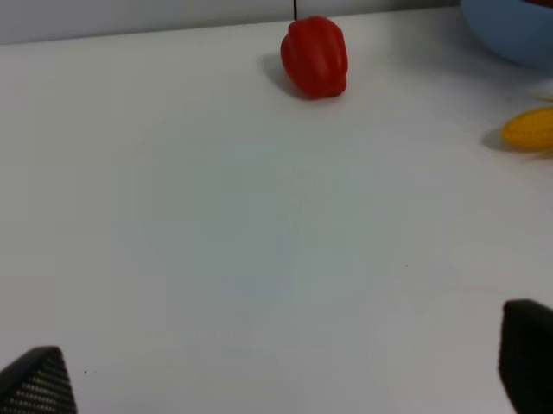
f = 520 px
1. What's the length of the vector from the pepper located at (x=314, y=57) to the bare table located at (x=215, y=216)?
7.7 inches.
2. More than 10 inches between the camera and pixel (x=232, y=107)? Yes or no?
Yes.
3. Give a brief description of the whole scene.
A mostly empty white tabletop has a shiny red object near its far edge. Part of a yellow-orange object and part of a blue, rounded item show at the right side. Two dark gripper fingers poke in at the lower corners.
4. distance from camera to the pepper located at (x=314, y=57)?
20.9 inches.
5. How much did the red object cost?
The photo can't tell us that.
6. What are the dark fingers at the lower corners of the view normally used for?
Gripping and picking things up.
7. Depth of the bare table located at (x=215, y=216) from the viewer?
18.1 inches.
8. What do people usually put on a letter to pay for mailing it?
A postage stamp.
